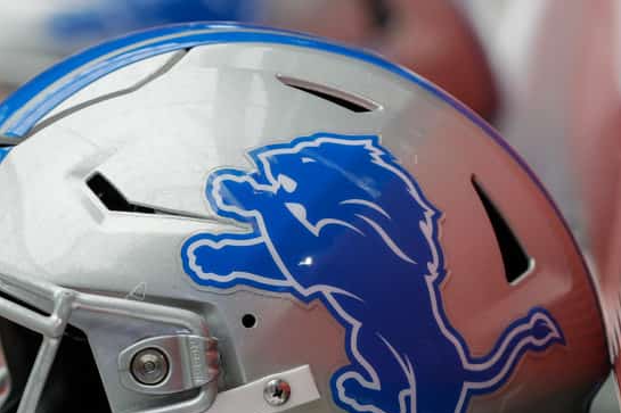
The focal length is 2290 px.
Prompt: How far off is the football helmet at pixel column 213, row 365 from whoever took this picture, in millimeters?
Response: 891mm.

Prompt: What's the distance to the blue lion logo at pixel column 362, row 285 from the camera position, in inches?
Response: 35.4in.

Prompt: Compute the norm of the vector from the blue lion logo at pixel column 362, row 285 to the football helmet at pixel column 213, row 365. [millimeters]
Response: 67mm.

